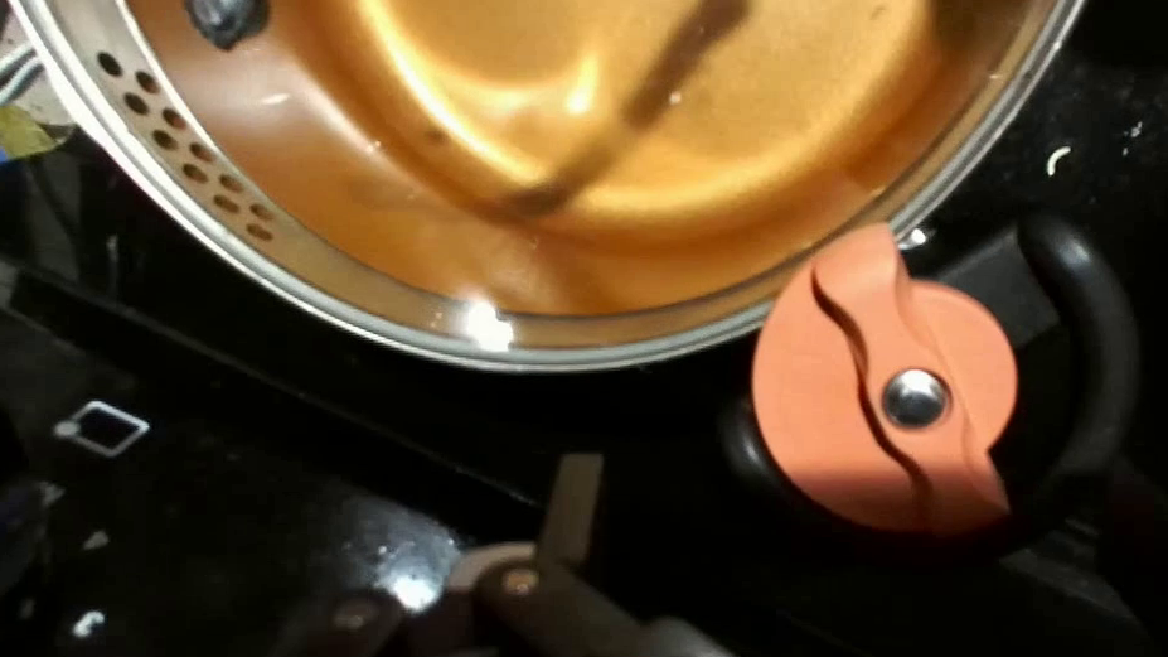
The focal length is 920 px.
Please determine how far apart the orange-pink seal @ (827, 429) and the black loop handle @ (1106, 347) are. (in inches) The distance is about 2.1 inches.
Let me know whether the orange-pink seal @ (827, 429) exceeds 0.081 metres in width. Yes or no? No
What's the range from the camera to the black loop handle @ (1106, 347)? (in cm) About 17.4 centimetres.
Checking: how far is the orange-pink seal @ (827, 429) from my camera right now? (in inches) The depth is 7.2 inches.
